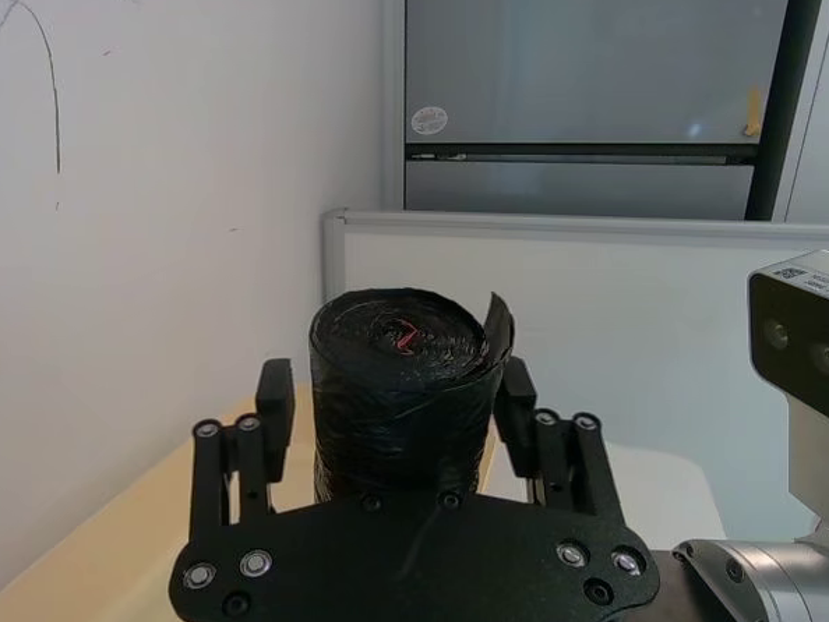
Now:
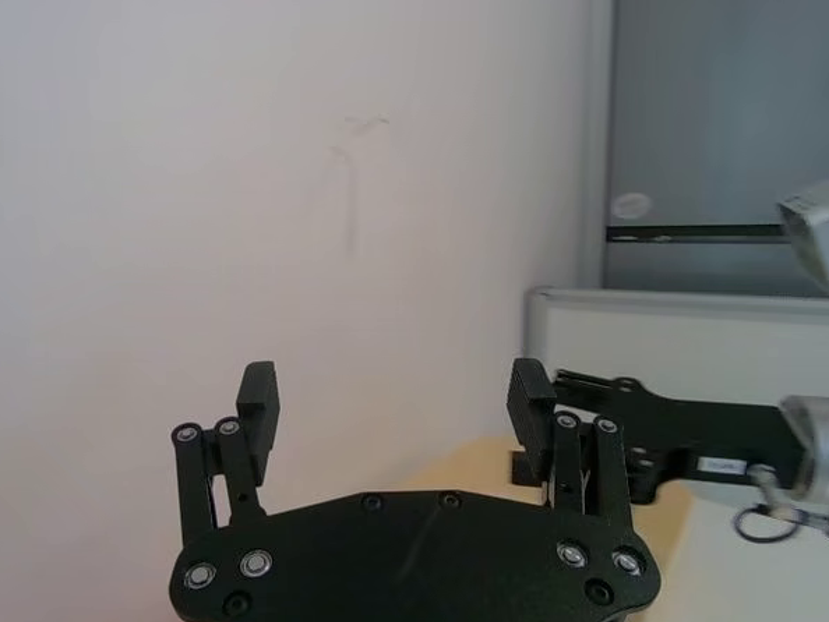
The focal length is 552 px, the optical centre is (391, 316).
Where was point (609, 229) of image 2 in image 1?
[408, 146]
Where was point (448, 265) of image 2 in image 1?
[219, 181]
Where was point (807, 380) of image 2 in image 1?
[589, 295]
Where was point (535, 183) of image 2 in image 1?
[325, 87]
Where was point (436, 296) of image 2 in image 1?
[204, 220]
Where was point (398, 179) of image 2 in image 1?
[131, 59]
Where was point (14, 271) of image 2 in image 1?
out of view
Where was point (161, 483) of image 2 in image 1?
out of view
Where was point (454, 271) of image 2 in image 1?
[227, 188]
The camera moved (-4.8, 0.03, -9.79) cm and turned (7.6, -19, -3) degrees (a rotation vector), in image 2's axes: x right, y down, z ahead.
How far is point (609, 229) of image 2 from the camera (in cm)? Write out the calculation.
In image 1: (408, 146)
Lens distortion: small
With the camera's turn undone = (408, 146) rotated by (-7.6, 19, 3) degrees = (604, 221)
Parallax in y = 221 - 229 = -8 px, too small to triangulate
Estimated depth: about 111.0 cm
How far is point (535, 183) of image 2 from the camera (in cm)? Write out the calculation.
In image 1: (325, 87)
Lens distortion: small
With the camera's turn undone = (325, 87) rotated by (-7.6, 19, 3) degrees = (519, 168)
Parallax in x = 519 - 535 = -16 px
Pixels from centre = 519 - 391 = 128 px
Depth = (focal length * move right - pixels from centre * move ahead) / parallax = (552 * (-4.8) - 128 * (-9.79)) / (-16) = (-2649.6 - (-1253.12)) / (-16) = -1396.48 / (-16) = 87.3 cm
